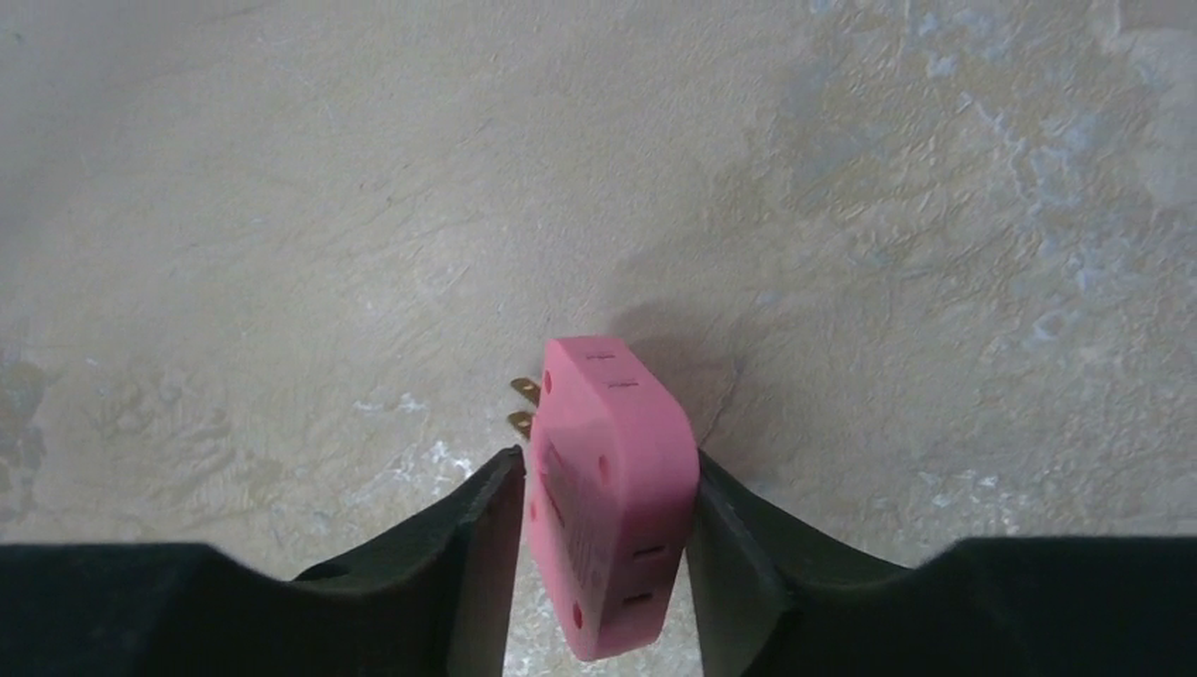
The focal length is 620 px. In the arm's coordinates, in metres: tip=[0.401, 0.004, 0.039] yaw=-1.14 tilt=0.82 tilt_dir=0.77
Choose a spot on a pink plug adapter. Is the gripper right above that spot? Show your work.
Pink plug adapter: pixel (610, 494)
Spot straight below the gripper: (602, 455)
Offset right in the image ≈ 0.013 m
Offset up in the image ≈ 0.001 m
Image right, in the arm's axes = (cos(yaw), sin(yaw)) = (cos(-1.14), sin(-1.14)) = (0.418, -0.909)
Image up, in the arm's axes = (-sin(yaw), cos(yaw)) = (0.909, 0.418)
Move = offset right × image right + offset up × image up = 0.013 × (0.418, -0.909) + 0.001 × (0.909, 0.418) = (0.006, -0.011) m
Goal = tip + move = (0.401, 0.004) + (0.006, -0.011) = (0.407, -0.007) m
Distance to move = √(0.006² + (-0.011)²) = 0.013 m
Lined up (within 0.02 m)? 0.013 < 0.02, so yes
